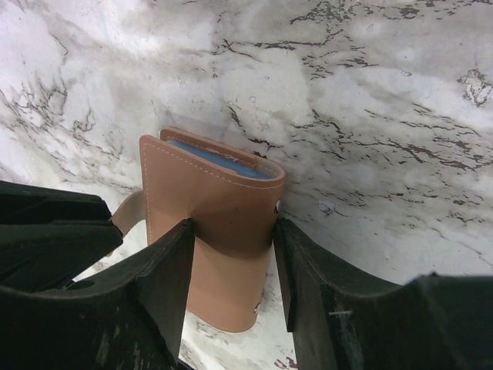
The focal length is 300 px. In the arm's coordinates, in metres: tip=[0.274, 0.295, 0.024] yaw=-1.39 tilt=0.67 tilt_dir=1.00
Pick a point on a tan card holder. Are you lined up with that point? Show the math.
Tan card holder: at (229, 206)
Going straight down, the gripper lands at: (237, 226)
Offset right in the picture ~ 0.003 m
Offset up in the picture ~ 0.017 m
Picture right, in the arm's axes = (cos(yaw), sin(yaw)) = (cos(-1.39), sin(-1.39)) = (0.180, -0.984)
Picture up, in the arm's axes = (-sin(yaw), cos(yaw)) = (0.984, 0.180)
Move = offset right * picture right + offset up * picture up = 0.003 * (0.180, -0.984) + 0.017 * (0.984, 0.180) = (0.017, 0.000) m
Goal = tip + move = (0.274, 0.295) + (0.017, 0.000) = (0.291, 0.295) m
Length of the move = sqrt(0.017**2 + 0.000**2) = 0.017 m
Lined up (within 0.02 m)? 0.017 < 0.02, so yes
